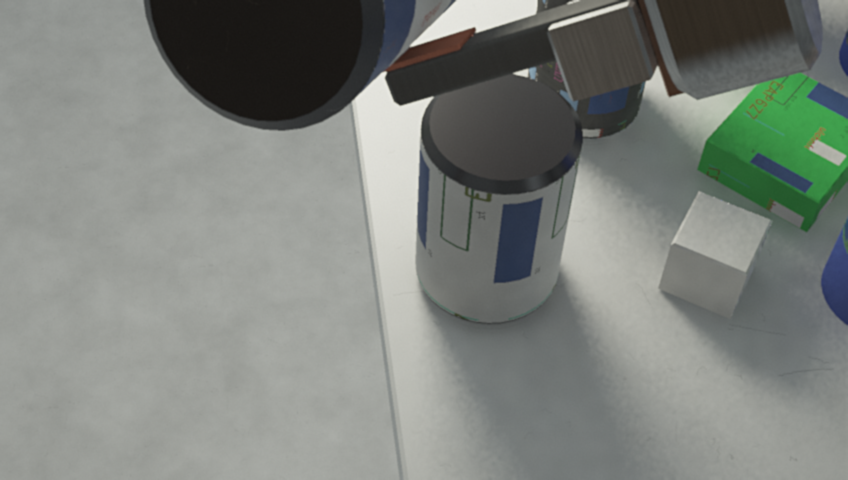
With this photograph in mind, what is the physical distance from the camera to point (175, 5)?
32.9 cm

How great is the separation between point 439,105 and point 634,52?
0.806 feet

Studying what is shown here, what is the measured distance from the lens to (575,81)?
35.6 cm

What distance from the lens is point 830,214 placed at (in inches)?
27.48

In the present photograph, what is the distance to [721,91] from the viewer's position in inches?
13.45

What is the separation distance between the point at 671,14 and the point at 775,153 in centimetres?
38.3

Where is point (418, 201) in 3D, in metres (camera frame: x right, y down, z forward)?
(-0.003, -0.018, 0.617)

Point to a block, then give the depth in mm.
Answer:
(714, 254), 629 mm

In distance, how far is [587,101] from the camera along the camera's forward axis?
696 millimetres

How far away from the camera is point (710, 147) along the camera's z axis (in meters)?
0.695

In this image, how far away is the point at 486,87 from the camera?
0.596m

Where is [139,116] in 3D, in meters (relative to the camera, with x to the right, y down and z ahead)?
(-0.367, -0.159, 1.661)

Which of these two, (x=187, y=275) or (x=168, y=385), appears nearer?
(x=168, y=385)

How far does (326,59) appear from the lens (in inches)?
12.71

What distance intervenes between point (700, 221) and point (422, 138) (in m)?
0.156

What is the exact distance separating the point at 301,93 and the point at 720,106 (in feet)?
1.524

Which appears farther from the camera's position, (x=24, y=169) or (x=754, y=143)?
(x=24, y=169)

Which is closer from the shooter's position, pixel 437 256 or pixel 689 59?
pixel 689 59
